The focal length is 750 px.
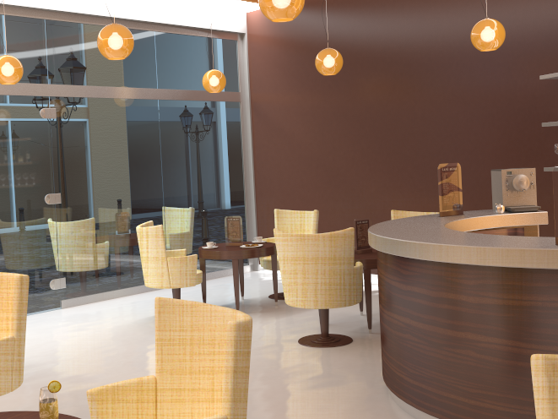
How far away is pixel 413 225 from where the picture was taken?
17.4 ft

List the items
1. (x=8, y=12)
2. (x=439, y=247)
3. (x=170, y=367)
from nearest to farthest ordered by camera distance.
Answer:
(x=170, y=367), (x=439, y=247), (x=8, y=12)

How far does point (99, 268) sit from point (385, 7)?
475cm

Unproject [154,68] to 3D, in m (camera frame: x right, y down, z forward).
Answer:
(-1.63, -1.86, 9.72)

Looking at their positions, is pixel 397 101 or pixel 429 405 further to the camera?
pixel 397 101

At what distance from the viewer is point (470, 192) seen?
334 inches

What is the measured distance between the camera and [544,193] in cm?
764

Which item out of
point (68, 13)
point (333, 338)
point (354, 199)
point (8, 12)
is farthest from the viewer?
point (354, 199)

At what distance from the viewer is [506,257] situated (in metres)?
3.92

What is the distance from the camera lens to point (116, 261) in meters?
9.29

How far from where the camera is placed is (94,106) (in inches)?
355

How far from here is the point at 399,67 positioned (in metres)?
9.12

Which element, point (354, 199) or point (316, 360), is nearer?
point (316, 360)

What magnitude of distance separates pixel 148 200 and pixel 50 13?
2.64 metres

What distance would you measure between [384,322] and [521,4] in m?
4.27

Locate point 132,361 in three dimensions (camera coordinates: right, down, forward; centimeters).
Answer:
(-122, 126, 623)

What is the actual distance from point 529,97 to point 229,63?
4.55 metres

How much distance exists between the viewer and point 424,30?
347 inches

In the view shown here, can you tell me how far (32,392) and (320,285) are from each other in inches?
95.5

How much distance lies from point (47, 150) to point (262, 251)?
2800mm

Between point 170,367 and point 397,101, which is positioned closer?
point 170,367

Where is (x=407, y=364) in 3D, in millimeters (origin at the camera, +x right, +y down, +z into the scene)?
(771, 934, 4633)

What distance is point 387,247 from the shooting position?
15.3 ft
